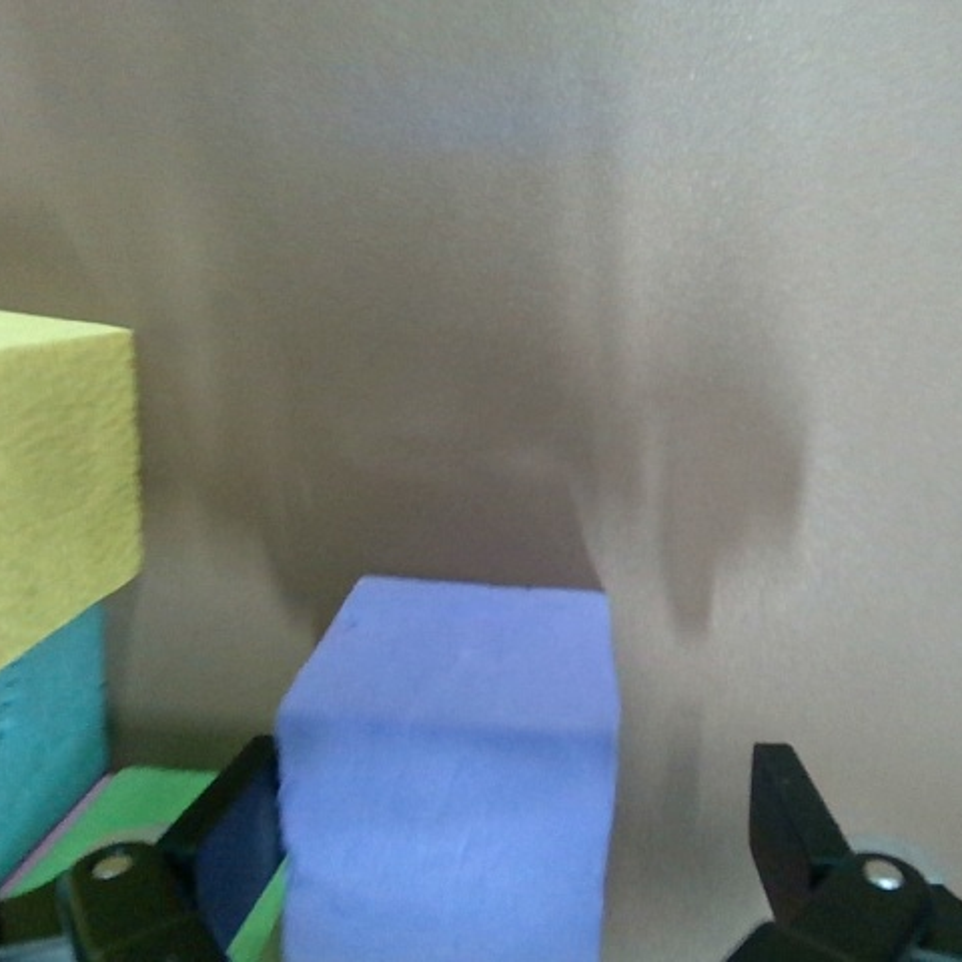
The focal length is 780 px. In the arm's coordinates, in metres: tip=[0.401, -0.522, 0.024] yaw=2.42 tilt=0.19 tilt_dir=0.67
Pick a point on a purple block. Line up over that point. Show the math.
Purple block: pixel (451, 770)
Spot straight below the gripper: (524, 783)
Error right in the picture ≈ -0.008 m
Error up in the picture ≈ 0.025 m
Picture right, in the arm's axes = (cos(yaw), sin(yaw)) = (cos(2.42), sin(2.42)) = (-0.751, 0.661)
Picture up, in the arm's axes = (-sin(yaw), cos(yaw)) = (-0.661, -0.751)
Move = error right × picture right + error up × picture up = -0.008 × (-0.751, 0.661) + 0.025 × (-0.661, -0.751) = (-0.011, -0.024) m
New position = tip + move = (0.401, -0.522) + (-0.011, -0.024) = (0.390, -0.546) m
Distance to move = √((-0.011)² + (-0.024)²) = 0.026 m
Lined up to begin with (within 0.02 m)? 0.026 ≥ 0.02, so no
